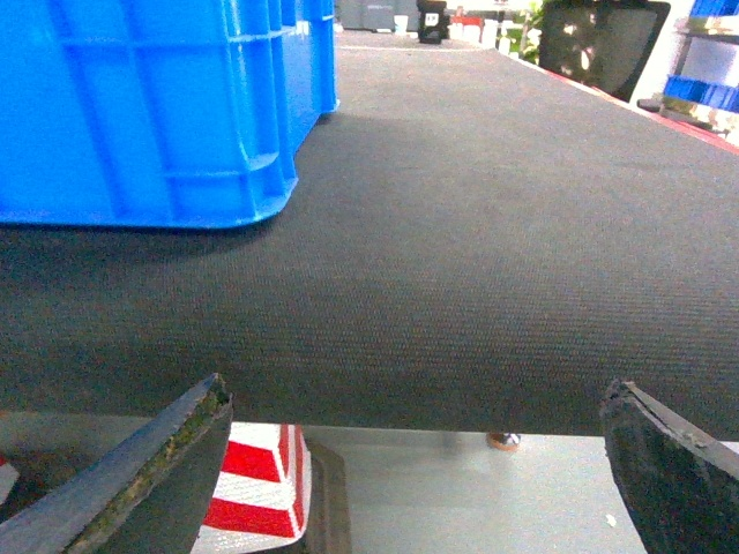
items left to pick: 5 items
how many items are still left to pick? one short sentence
there are 5 items left to pick.
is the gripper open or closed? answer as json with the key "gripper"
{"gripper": "open"}
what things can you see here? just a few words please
blue plastic crates, dark tabletop, gripper fingers, red and white striped object
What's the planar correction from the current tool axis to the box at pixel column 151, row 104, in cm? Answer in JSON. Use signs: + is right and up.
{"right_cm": -10.3, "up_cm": 4.0}
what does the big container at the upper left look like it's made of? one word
plastic
